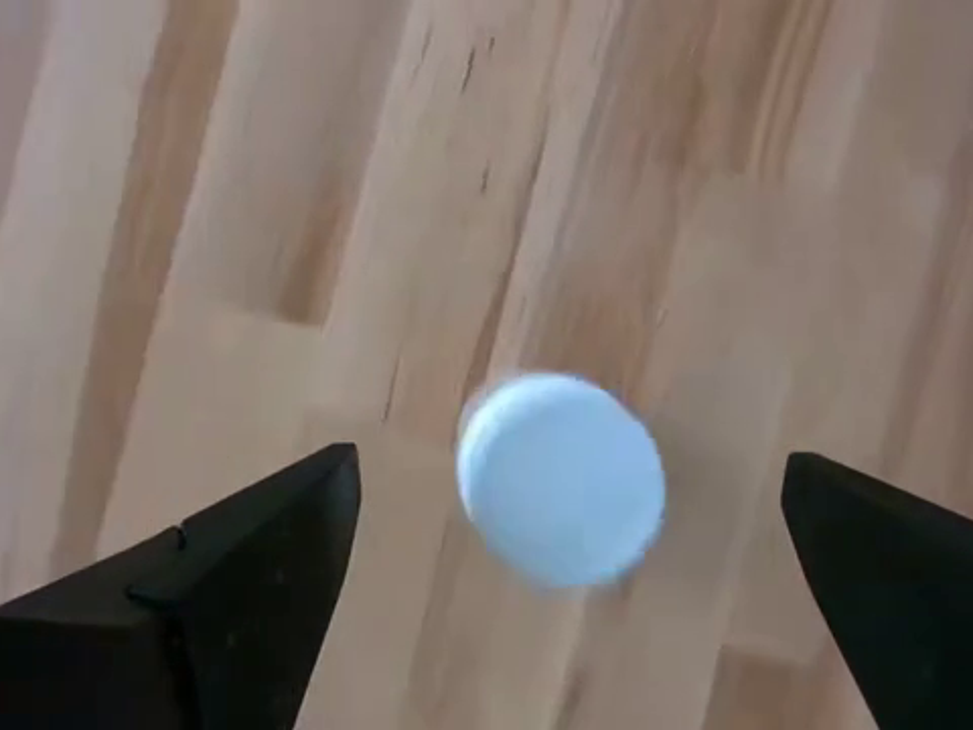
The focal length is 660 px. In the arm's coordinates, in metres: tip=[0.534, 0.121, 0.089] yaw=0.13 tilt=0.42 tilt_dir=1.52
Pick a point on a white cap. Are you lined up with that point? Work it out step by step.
White cap: at (556, 453)
Going straight down, the gripper lands at: (577, 480)
Error right in the image ≈ -0.003 m
Error up in the image ≈ 0.005 m
Image right, in the arm's axes = (cos(yaw), sin(yaw)) = (cos(0.13), sin(0.13)) = (0.992, 0.130)
Image up, in the arm's axes = (-sin(yaw), cos(yaw)) = (-0.130, 0.992)
Move = error right × image right + error up × image up = -0.003 × (0.992, 0.130) + 0.005 × (-0.130, 0.992) = (-0.004, 0.005) m
Goal = tip + move = (0.534, 0.121) + (-0.004, 0.005) = (0.530, 0.126) m
Distance to move = √((-0.004)² + 0.005²) = 0.006 m
Lined up (within 0.02 m)? 0.006 < 0.02, so yes
